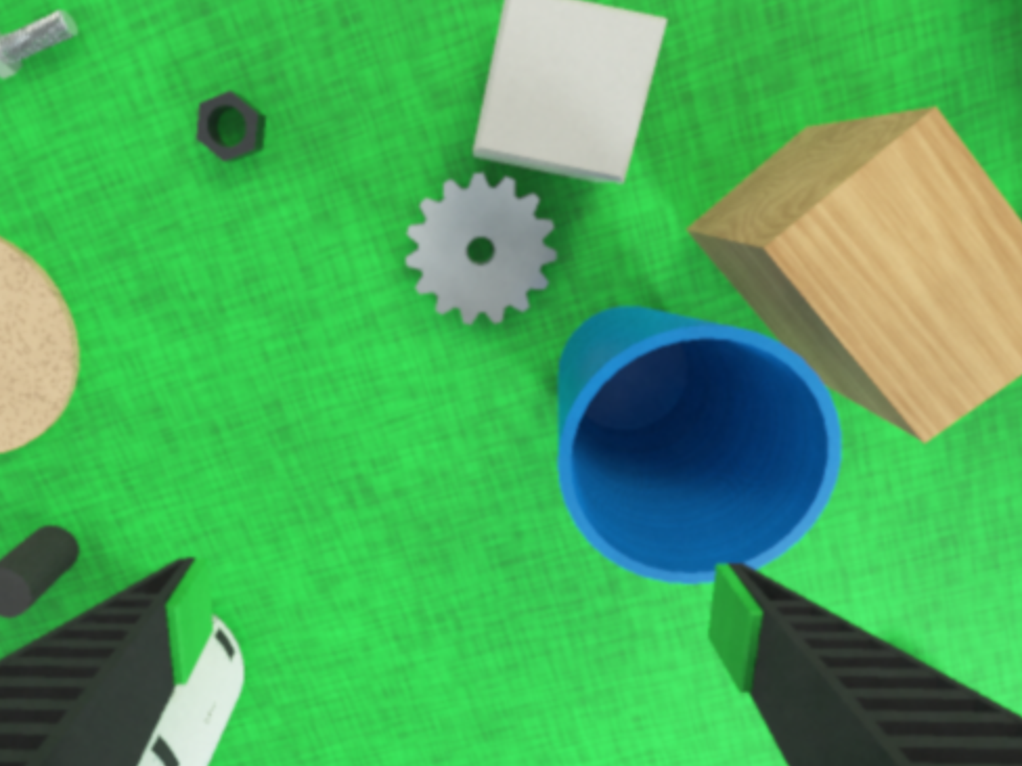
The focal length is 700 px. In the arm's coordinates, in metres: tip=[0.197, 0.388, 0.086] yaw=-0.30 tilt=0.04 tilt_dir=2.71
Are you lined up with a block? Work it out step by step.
Block: pixel (893, 268)
Going straight down, the gripper lands at: (464, 414)
Error right in the image ≈ 0.105 m
Error up in the image ≈ 0.062 m
Image right, in the arm's axes = (cos(yaw), sin(yaw)) = (cos(-0.30), sin(-0.30)) = (0.955, -0.296)
Image up, in the arm's axes = (-sin(yaw), cos(yaw)) = (0.296, 0.955)
Move = error right * image right + error up * image up = 0.105 * (0.955, -0.296) + 0.062 * (0.296, 0.955) = (0.119, 0.028) m
New position = tip + move = (0.197, 0.388) + (0.119, 0.028) = (0.316, 0.416) m
Length of the move = sqrt(0.119^2 + 0.028^2) = 0.122 m
Lined up (within 0.02 m)? 0.122 >= 0.02, so no
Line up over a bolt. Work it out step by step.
Bolt: pixel (24, 42)
Going straight down, the gripper lands at: (464, 414)
Error right in the image ≈ -0.140 m
Error up in the image ≈ 0.125 m
Image right, in the arm's axes = (cos(yaw), sin(yaw)) = (cos(-0.30), sin(-0.30)) = (0.955, -0.296)
Image up, in the arm's axes = (-sin(yaw), cos(yaw)) = (0.296, 0.955)
Move = error right * image right + error up * image up = -0.140 * (0.955, -0.296) + 0.125 * (0.296, 0.955) = (-0.097, 0.161) m
New position = tip + move = (0.197, 0.388) + (-0.097, 0.161) = (0.100, 0.549) m
Length of the move = sqrt((-0.097)^2 + 0.161^2) = 0.188 m
Lined up before the move (within 0.02 m)? 0.188 >= 0.02, so no
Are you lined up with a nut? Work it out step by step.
Nut: pixel (212, 118)
Going straight down, the gripper lands at: (464, 414)
Error right in the image ≈ -0.083 m
Error up in the image ≈ 0.102 m
Image right, in the arm's axes = (cos(yaw), sin(yaw)) = (cos(-0.30), sin(-0.30)) = (0.955, -0.296)
Image up, in the arm's axes = (-sin(yaw), cos(yaw)) = (0.296, 0.955)
Move = error right * image right + error up * image up = -0.083 * (0.955, -0.296) + 0.102 * (0.296, 0.955) = (-0.049, 0.122) m
New position = tip + move = (0.197, 0.388) + (-0.049, 0.122) = (0.148, 0.510) m
Length of the move = sqrt((-0.049)^2 + 0.122^2) = 0.131 m
Lined up (within 0.02 m)? 0.131 >= 0.02, so no
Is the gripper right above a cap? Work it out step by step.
Cap: pixel (28, 570)
Going straight down, the gripper lands at: (464, 414)
Error right in the image ≈ -0.155 m
Error up in the image ≈ -0.052 m
Image right, in the arm's axes = (cos(yaw), sin(yaw)) = (cos(-0.30), sin(-0.30)) = (0.955, -0.296)
Image up, in the arm's axes = (-sin(yaw), cos(yaw)) = (0.296, 0.955)
Move = error right * image right + error up * image up = -0.155 * (0.955, -0.296) + (-0.052) * (0.296, 0.955) = (-0.163, -0.004) m
New position = tip + move = (0.197, 0.388) + (-0.163, -0.004) = (0.034, 0.384) m
Length of the move = sqrt((-0.163)^2 + (-0.004)^2) = 0.163 m
Lined up (within 0.02 m)? 0.163 >= 0.02, so no
